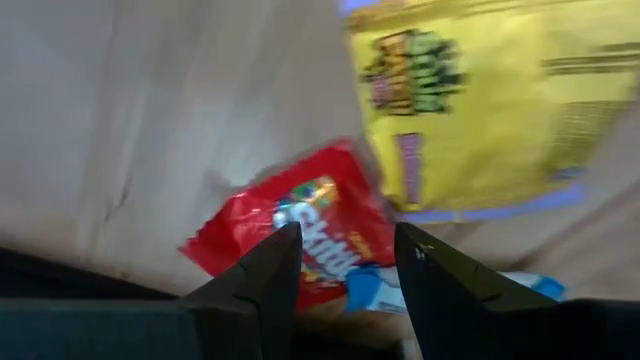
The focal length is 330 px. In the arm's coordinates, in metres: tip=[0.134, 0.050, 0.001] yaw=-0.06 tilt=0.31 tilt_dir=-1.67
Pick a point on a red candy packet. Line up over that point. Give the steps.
Red candy packet: pixel (343, 205)
Where the gripper would land: (350, 218)
Gap right in the image ≈ -0.002 m
Gap up in the image ≈ 0.005 m
Image right, in the arm's axes = (cos(yaw), sin(yaw)) = (cos(-0.06), sin(-0.06)) = (0.998, -0.060)
Image up, in the arm's axes = (-sin(yaw), cos(yaw)) = (0.060, 0.998)
Move = gap right * image right + gap up * image up = -0.002 * (0.998, -0.060) + 0.005 * (0.060, 0.998) = (-0.002, 0.005) m
Target = tip + move = (0.134, 0.050) + (-0.002, 0.005) = (0.132, 0.055) m
Length of the move = sqrt((-0.002)^2 + 0.005^2) = 0.005 m
Lined up before moving (within 0.02 m)? 0.005 < 0.02, so yes
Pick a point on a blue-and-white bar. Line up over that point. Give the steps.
Blue-and-white bar: pixel (377, 290)
Where the gripper would land: (350, 218)
Gap right in the image ≈ 0.015 m
Gap up in the image ≈ -0.044 m
Image right, in the arm's axes = (cos(yaw), sin(yaw)) = (cos(-0.06), sin(-0.06)) = (0.998, -0.060)
Image up, in the arm's axes = (-sin(yaw), cos(yaw)) = (0.060, 0.998)
Move = gap right * image right + gap up * image up = 0.015 * (0.998, -0.060) + (-0.044) * (0.060, 0.998) = (0.012, -0.045) m
Target = tip + move = (0.134, 0.050) + (0.012, -0.045) = (0.146, 0.005) m
Length of the move = sqrt(0.012^2 + (-0.045)^2) = 0.047 m
Lined up before moving (within 0.02 m)? 0.047 >= 0.02, so no
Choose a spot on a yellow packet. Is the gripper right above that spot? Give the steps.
Yellow packet: pixel (470, 110)
Where the gripper would land: (350, 218)
Gap right in the image ≈ 0.028 m
Gap up in the image ≈ 0.046 m
Image right, in the arm's axes = (cos(yaw), sin(yaw)) = (cos(-0.06), sin(-0.06)) = (0.998, -0.060)
Image up, in the arm's axes = (-sin(yaw), cos(yaw)) = (0.060, 0.998)
Move = gap right * image right + gap up * image up = 0.028 * (0.998, -0.060) + 0.046 * (0.060, 0.998) = (0.031, 0.044) m
Target = tip + move = (0.134, 0.050) + (0.031, 0.044) = (0.165, 0.094) m
Length of the move = sqrt(0.031^2 + 0.044^2) = 0.054 m
Lined up (within 0.02 m)? 0.054 >= 0.02, so no
